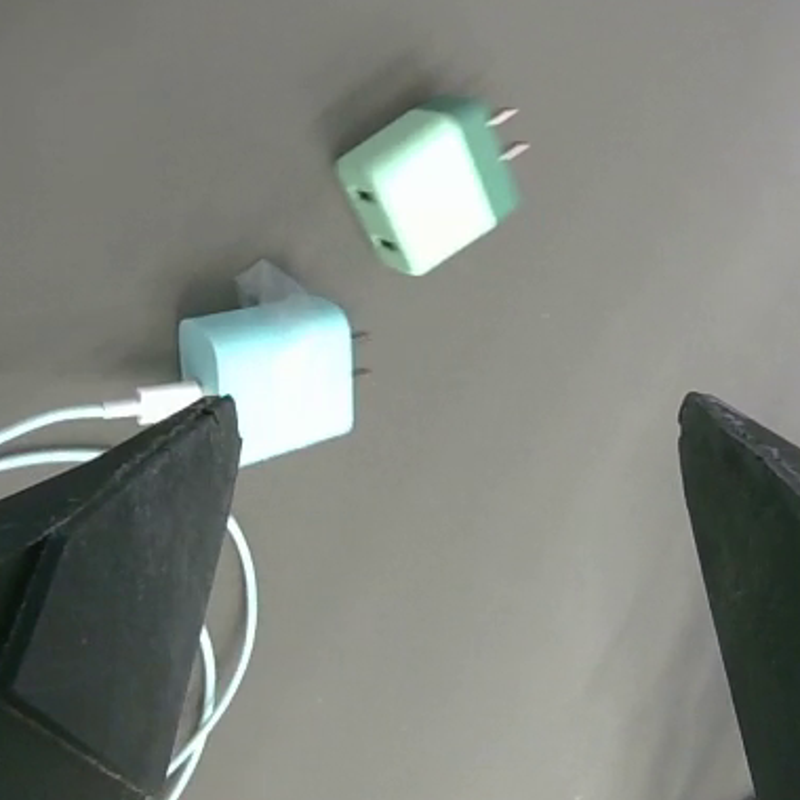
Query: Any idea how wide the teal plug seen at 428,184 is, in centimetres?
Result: Approx. 5.0 centimetres.
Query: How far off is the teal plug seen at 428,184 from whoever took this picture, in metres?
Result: Approx. 0.248 metres.
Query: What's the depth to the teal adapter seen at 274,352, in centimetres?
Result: Approx. 22.9 centimetres.
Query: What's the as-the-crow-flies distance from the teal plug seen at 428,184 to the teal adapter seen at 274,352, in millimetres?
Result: Approx. 68 millimetres.
